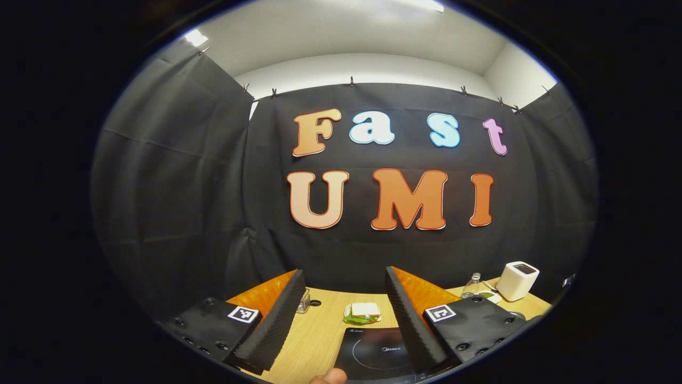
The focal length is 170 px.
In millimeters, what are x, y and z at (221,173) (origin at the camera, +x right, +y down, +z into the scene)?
(-592, -116, 692)

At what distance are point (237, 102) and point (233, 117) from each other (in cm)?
13.9

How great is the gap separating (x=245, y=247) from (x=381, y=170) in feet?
2.843

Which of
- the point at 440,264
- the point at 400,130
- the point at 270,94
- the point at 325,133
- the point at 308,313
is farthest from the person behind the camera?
the point at 270,94

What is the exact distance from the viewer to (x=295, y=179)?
0.897m

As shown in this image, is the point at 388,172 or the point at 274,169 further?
the point at 274,169

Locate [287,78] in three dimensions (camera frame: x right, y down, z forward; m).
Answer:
(-0.434, -1.079, 1.052)

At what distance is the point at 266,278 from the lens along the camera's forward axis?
839mm

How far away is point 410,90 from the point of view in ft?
2.725

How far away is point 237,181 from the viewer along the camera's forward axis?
826 millimetres

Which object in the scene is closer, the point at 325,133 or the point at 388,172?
the point at 388,172

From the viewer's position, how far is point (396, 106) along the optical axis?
2.740 feet

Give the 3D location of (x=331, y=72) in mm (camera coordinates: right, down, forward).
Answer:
(-73, -1074, 1006)

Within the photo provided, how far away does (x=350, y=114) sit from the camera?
884 mm

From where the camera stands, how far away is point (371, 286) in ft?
2.464

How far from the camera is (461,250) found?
2.202 feet

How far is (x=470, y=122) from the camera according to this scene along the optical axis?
714 mm

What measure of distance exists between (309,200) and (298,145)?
14.69 inches

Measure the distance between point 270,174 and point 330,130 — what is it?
449 mm

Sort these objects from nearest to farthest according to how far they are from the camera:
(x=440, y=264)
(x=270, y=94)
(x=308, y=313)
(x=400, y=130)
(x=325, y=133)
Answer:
(x=308, y=313) → (x=440, y=264) → (x=400, y=130) → (x=325, y=133) → (x=270, y=94)

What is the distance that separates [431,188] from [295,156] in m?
0.743

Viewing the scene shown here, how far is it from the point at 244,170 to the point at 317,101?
67.7cm

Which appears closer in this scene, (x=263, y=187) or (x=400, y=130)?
(x=400, y=130)
